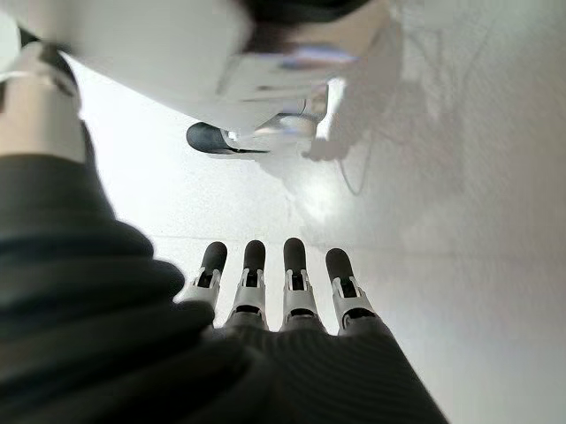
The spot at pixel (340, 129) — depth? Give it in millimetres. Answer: 595 millimetres
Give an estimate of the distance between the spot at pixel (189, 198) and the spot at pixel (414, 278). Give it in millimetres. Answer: 528 millimetres
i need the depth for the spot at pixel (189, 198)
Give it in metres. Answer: 0.663 metres
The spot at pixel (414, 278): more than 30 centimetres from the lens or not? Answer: yes
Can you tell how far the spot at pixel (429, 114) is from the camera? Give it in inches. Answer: 22.2 inches
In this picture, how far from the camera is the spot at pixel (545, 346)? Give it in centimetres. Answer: 55.4 centimetres
